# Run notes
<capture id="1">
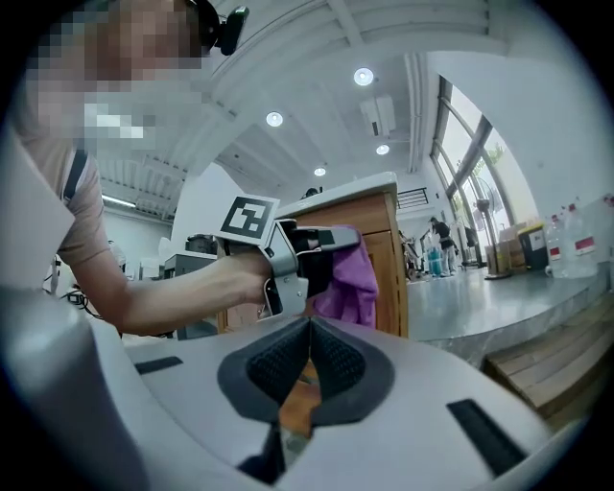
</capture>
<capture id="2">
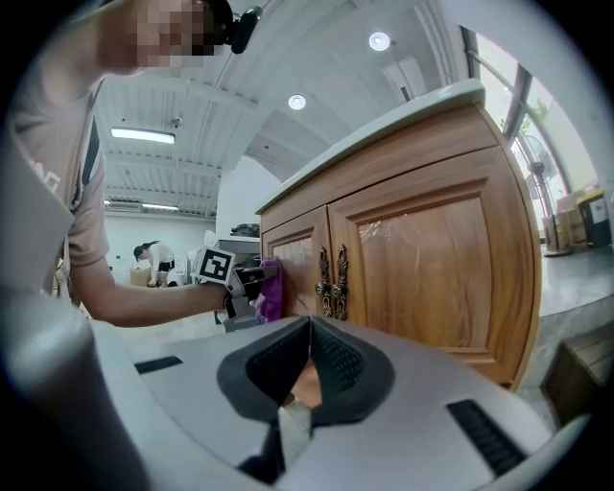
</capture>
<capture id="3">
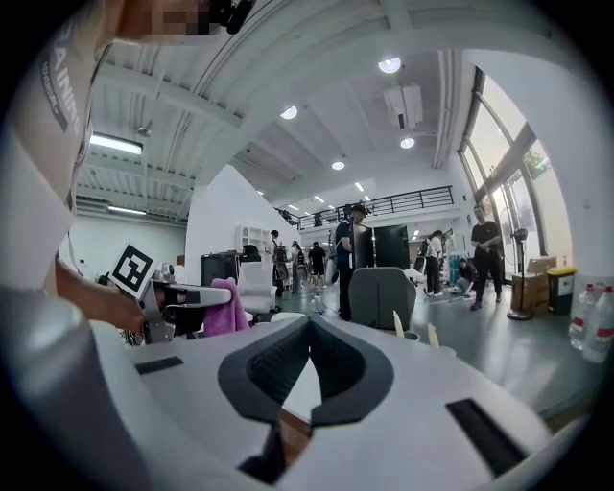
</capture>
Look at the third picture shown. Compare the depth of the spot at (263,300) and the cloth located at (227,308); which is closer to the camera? Between the spot at (263,300) and the cloth located at (227,308), the one closer to the camera is the cloth located at (227,308).
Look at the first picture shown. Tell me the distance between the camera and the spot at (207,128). Judging by eye, the spot at (207,128) is 5.3 feet from the camera.
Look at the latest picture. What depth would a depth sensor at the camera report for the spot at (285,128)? Measured from the camera, the spot at (285,128) is 15.0 feet away.
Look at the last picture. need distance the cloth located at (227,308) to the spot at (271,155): A string stretched from the cloth located at (227,308) to the spot at (271,155) would measure 24.2 feet.
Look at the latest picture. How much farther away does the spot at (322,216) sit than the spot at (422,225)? The range offset of the spot at (322,216) beyond the spot at (422,225) is 9.1 feet.
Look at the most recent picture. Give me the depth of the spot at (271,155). Judging by eye, the spot at (271,155) is 19.5 feet from the camera.
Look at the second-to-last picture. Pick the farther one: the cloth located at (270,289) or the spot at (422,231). Between the cloth located at (270,289) and the spot at (422,231), the greater distance from the camera belongs to the cloth located at (270,289).
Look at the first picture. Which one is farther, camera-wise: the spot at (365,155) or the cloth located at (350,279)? Between the spot at (365,155) and the cloth located at (350,279), the more distant from the lens is the spot at (365,155).
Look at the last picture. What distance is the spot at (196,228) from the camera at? The camera depth at the spot at (196,228) is 7.6 feet.
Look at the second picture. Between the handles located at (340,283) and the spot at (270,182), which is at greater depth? Of the handles located at (340,283) and the spot at (270,182), the one farther from the camera is the spot at (270,182).
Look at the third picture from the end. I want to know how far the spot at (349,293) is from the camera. The spot at (349,293) has a depth from the camera of 0.7 feet.
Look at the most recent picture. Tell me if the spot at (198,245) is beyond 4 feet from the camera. Yes.
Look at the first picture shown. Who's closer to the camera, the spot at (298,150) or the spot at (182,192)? Comparing how far the spot at (298,150) and the spot at (182,192) are from the camera, the nearer is the spot at (182,192).
